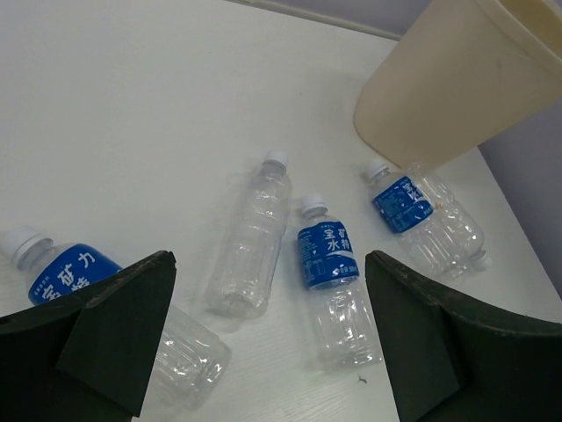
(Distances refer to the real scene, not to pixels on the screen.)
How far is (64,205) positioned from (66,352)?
0.311 m

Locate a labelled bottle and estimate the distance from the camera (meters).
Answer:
[330, 281], 0.381 meters

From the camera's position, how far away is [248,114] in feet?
1.616

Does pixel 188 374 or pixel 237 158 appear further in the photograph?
pixel 237 158

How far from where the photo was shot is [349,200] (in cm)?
51.4

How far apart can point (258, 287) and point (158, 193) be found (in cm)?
15.2

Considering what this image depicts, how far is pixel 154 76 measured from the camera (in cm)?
44.4

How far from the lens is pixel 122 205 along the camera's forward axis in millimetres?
359

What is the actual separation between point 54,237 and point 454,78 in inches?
19.22

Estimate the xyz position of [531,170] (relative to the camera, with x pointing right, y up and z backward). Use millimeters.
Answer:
(538, 97, -736)

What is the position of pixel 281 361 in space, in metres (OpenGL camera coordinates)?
(-0.002, -0.156, -0.368)

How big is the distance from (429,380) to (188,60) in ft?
1.661

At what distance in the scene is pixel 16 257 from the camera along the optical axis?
0.277m

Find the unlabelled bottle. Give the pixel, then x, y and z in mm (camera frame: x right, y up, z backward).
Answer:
(255,233), at (-33, -21, -408)

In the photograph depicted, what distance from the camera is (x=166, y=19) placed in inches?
19.51

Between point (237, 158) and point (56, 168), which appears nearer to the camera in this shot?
point (56, 168)

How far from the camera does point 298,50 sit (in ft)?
1.995

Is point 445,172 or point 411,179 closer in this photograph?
point 411,179

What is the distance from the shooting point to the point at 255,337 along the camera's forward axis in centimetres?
36.6

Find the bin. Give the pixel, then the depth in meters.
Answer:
(448, 89), 0.447 meters
